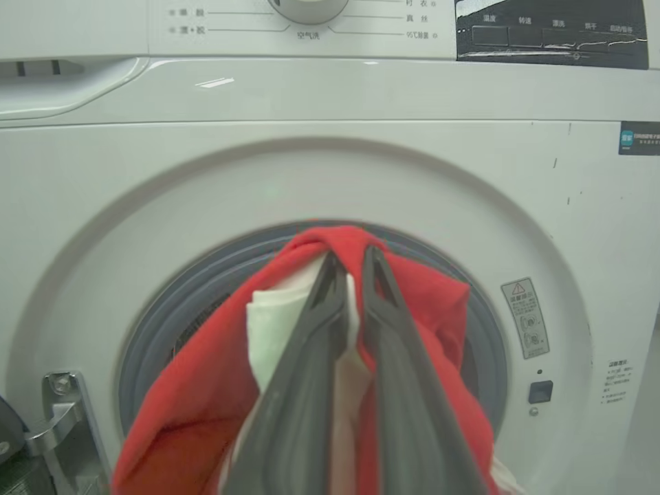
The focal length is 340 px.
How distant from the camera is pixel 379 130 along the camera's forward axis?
0.737 feet

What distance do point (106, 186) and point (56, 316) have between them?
0.11 m

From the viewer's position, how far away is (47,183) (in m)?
0.23

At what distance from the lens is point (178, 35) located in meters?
0.21

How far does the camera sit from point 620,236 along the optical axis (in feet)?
0.83

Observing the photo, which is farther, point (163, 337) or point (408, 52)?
point (163, 337)

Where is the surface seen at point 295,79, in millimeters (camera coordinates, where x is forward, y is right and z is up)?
(217, -22, 108)

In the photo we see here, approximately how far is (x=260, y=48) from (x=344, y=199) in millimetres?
112

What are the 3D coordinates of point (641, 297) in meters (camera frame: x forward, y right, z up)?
(0.268, 0.271, -0.044)

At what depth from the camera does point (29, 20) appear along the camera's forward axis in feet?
0.67

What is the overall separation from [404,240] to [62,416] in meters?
0.29

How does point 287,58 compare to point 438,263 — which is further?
point 438,263

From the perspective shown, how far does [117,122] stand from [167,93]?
1.43 inches

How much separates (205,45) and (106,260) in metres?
0.17

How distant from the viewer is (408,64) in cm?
21.7

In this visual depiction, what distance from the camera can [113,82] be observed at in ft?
0.70

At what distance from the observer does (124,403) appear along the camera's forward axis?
29.0 centimetres

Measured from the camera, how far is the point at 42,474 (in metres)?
0.25

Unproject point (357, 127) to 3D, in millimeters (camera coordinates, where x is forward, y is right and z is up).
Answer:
(224, 18, 80)

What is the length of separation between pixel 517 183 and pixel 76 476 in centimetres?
43.3

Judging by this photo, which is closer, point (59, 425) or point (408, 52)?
point (408, 52)
